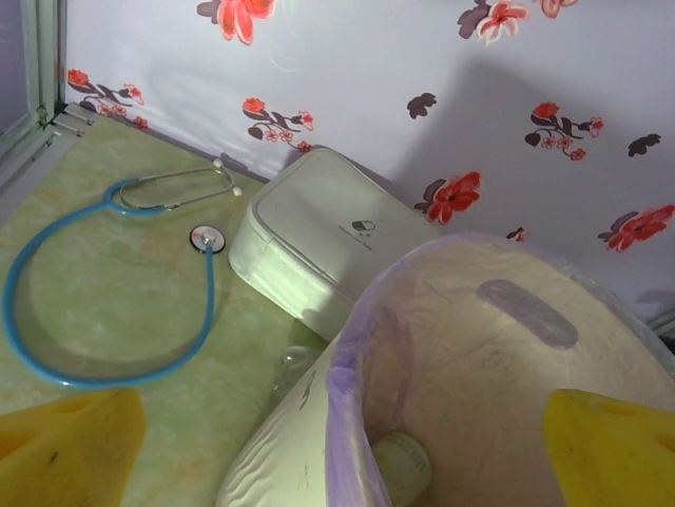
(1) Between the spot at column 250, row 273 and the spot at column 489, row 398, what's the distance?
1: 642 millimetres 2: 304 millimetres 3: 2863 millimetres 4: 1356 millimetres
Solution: 2
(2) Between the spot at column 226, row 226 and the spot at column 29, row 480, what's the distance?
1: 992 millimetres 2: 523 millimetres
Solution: 2
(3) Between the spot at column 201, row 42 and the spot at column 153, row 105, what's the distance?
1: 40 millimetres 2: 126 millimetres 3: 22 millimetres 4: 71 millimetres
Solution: 2
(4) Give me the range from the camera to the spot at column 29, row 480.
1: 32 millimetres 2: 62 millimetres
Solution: 2
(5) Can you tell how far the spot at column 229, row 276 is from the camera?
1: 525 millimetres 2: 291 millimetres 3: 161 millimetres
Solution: 1
